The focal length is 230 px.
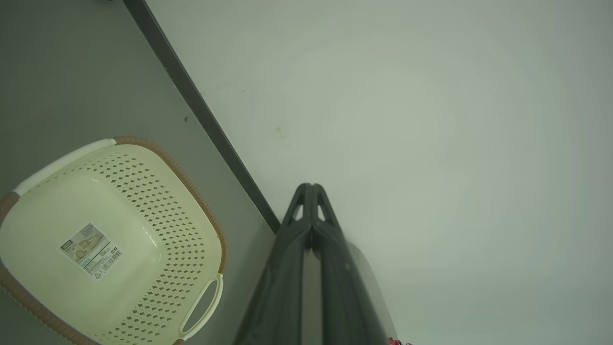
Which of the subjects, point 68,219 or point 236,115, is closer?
point 68,219

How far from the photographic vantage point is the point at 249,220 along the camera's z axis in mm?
733

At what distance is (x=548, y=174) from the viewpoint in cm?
51.7

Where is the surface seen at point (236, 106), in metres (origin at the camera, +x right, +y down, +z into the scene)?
(-0.178, -0.188, 0.569)

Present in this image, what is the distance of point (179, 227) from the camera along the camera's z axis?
17.01 inches

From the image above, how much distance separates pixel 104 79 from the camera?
0.437 metres

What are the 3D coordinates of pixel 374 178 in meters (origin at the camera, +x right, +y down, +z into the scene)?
(0.179, -0.009, 0.621)

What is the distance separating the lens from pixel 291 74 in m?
0.504

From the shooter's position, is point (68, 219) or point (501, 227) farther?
point (501, 227)

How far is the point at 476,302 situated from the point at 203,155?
1.065 metres

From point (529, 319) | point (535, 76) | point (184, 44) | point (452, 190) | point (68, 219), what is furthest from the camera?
point (529, 319)

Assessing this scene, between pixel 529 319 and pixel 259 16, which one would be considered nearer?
pixel 259 16

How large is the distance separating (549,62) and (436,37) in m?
0.217

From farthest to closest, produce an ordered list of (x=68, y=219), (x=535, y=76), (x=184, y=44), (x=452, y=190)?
(x=452, y=190) > (x=184, y=44) > (x=535, y=76) > (x=68, y=219)

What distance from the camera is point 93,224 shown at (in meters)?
0.377

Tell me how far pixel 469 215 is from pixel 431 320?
0.595m

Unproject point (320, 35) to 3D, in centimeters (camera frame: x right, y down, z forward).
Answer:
(2.4, -29.2, 45.1)

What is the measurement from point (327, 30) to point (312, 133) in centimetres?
22.2

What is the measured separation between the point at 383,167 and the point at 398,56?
0.259 meters

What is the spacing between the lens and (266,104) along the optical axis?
553 mm

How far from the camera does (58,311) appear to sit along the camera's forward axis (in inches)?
12.18

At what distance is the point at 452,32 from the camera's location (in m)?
0.411

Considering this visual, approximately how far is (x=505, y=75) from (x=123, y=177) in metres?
0.715
